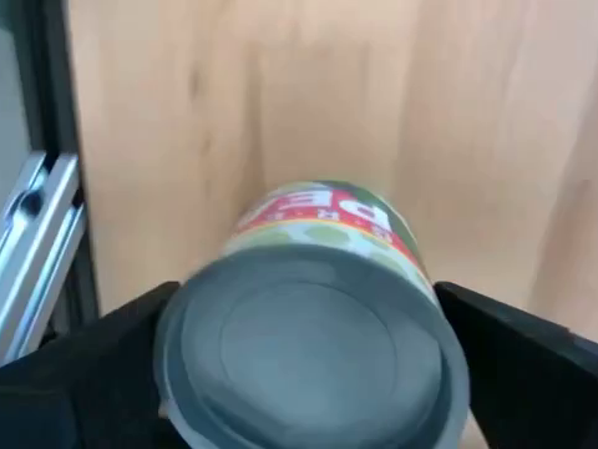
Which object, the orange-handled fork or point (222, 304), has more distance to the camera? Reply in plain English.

I can't answer that: there isn't an orange-handled fork in the photo.

